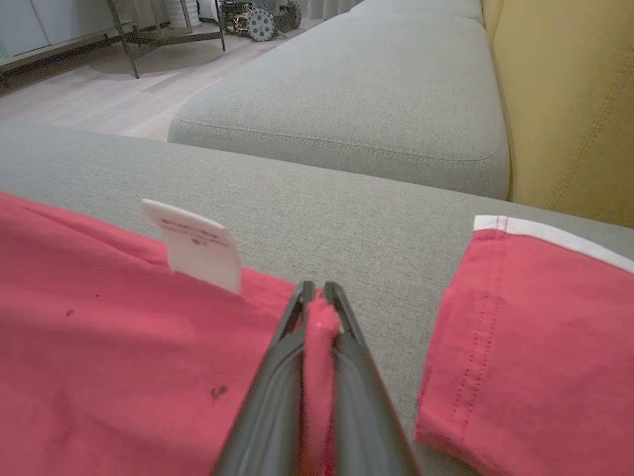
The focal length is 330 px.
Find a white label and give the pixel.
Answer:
(199, 248)

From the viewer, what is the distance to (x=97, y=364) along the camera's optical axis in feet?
0.48

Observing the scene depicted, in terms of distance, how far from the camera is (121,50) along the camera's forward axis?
2448 millimetres

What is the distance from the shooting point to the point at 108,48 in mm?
2517

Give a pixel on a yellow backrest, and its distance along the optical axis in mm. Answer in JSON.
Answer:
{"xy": [618, 98], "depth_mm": 308}

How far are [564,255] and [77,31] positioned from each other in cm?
277.8

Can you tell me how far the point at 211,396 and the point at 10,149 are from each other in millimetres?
446

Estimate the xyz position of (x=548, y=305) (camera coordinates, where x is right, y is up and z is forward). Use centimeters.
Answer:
(9.8, -2.8, 13.5)

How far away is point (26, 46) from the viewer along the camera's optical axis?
1.81 m

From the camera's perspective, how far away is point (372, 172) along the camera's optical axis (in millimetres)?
481

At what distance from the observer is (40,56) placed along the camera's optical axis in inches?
76.95

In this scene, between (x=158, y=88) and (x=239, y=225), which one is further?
(x=158, y=88)

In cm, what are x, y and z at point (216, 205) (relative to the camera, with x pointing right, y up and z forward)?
(-8.3, 2.6, 27.5)

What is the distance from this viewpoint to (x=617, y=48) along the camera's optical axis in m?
0.29

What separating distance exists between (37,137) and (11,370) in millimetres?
388

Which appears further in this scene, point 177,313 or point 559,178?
point 559,178

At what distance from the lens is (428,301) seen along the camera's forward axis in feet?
0.63

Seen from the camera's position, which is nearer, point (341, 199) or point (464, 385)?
point (464, 385)

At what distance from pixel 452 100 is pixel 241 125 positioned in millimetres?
356
